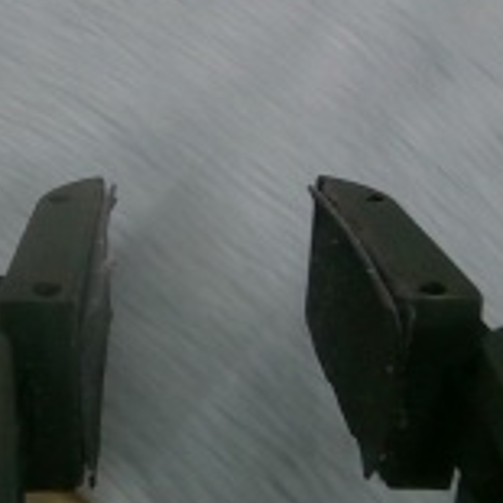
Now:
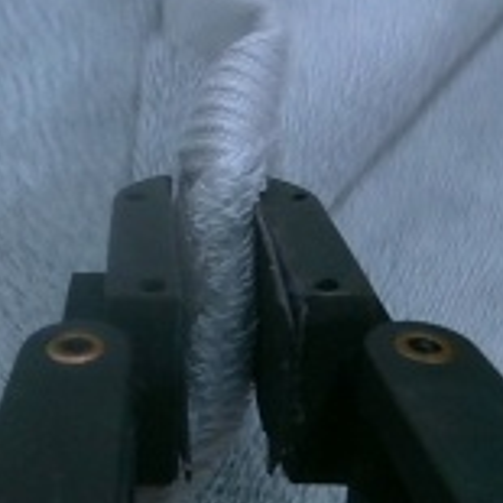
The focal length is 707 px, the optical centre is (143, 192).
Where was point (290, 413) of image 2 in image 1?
on the gripper
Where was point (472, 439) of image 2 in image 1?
on the gripper
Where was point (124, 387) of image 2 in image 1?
on the gripper
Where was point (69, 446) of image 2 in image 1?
on the gripper
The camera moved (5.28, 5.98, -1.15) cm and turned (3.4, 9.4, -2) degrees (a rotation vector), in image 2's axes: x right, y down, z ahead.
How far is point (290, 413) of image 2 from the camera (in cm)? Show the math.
Match in image 1: it moves with the camera, so can't triangulate
Depth ≈ 7.7 cm
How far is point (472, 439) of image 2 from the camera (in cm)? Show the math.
Match in image 1: it moves with the camera, so can't triangulate
Depth ≈ 5.6 cm
